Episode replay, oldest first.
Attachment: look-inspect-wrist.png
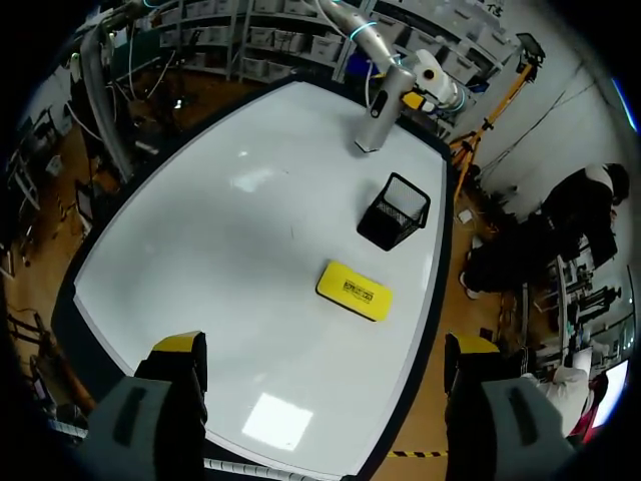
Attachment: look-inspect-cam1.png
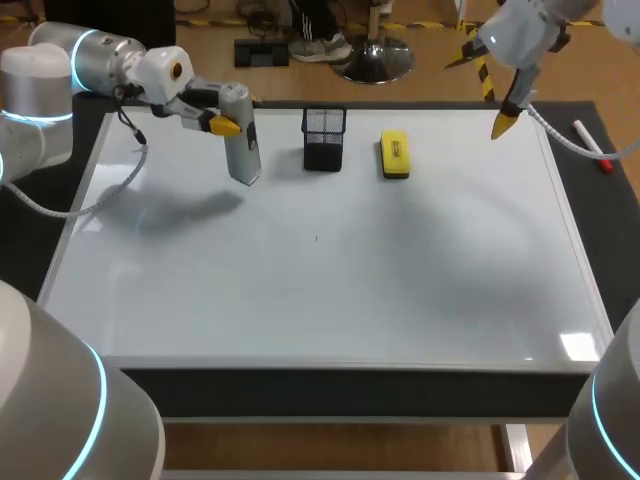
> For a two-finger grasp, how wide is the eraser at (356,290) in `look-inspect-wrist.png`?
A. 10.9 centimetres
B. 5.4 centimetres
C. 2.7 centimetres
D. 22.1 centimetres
B
